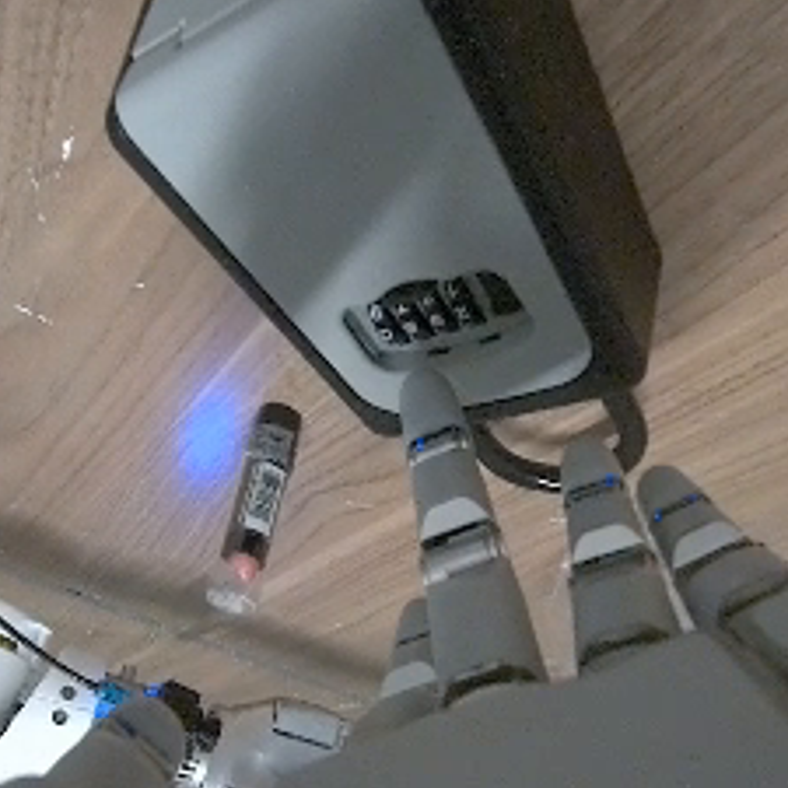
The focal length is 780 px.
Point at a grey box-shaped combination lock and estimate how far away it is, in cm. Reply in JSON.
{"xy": [362, 124], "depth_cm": 15.2}
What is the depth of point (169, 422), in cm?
33.7
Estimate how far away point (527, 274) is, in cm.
17.6
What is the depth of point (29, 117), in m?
0.215
